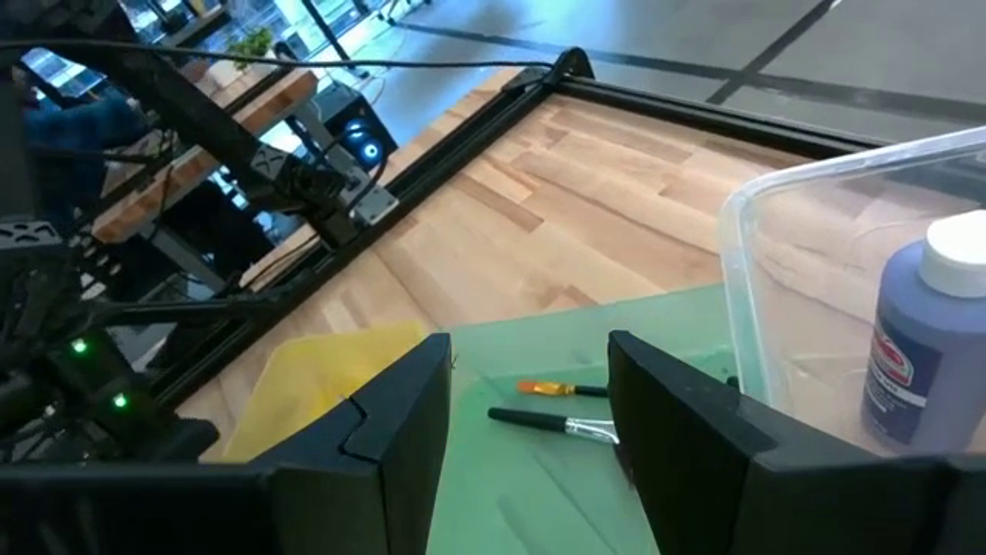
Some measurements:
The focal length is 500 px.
Of the two objects the handle located at (x=543, y=421) and the blue-purple paint bottle located at (x=926, y=372), the farther one from the fingertips is the handle.
The vertical direction in the image that takes the gripper away from the brush located at (x=535, y=387) is up.
Horizontally in the image, the blue-purple paint bottle located at (x=926, y=372) is, relative to the brush located at (x=535, y=387), to the right.
Against the blue-purple paint bottle located at (x=926, y=372), in depth from the camera, the brush located at (x=535, y=387) is farther.
